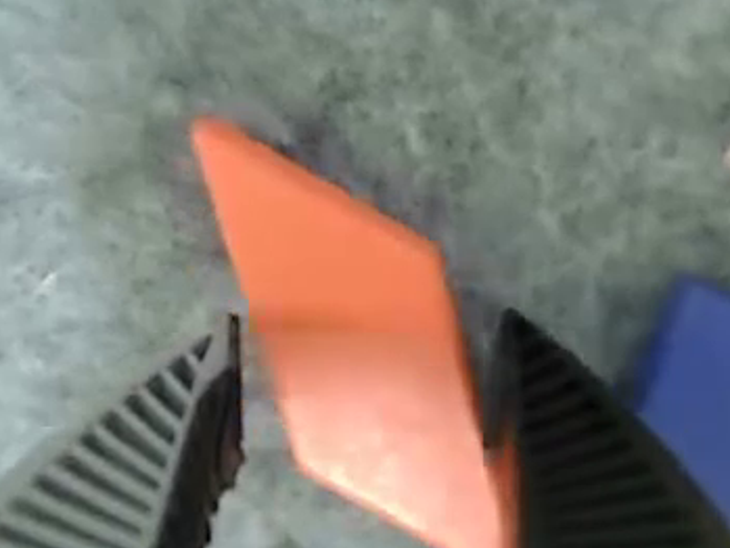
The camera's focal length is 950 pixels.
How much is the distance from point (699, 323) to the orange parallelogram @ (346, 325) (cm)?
That's roughly 4.2 cm.
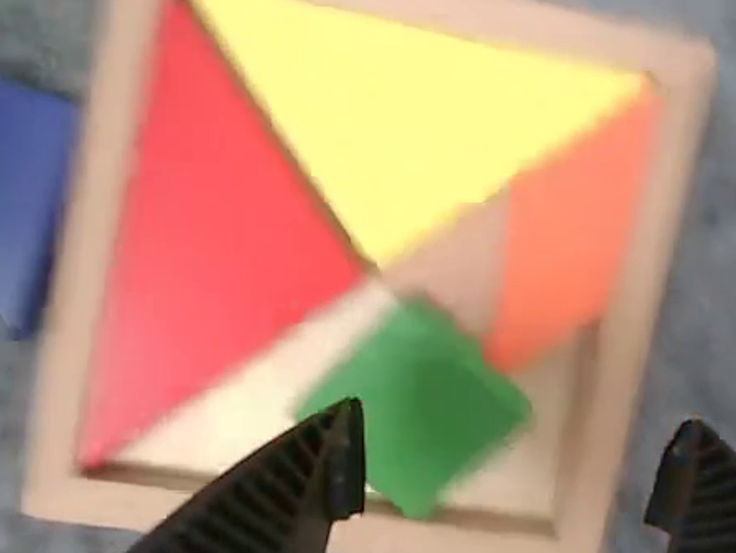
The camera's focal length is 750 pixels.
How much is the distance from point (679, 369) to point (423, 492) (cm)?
That's roughly 6.7 cm.
